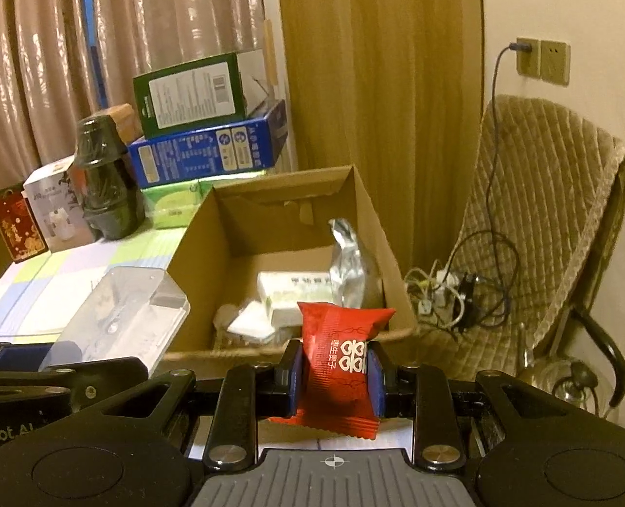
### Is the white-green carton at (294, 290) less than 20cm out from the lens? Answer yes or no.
no

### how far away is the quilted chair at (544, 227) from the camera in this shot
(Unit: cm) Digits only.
58.2

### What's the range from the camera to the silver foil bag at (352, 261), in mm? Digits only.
383

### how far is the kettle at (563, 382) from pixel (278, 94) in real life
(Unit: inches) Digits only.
31.9

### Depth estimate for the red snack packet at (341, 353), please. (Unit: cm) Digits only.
12.8

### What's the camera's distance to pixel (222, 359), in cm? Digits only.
23.2

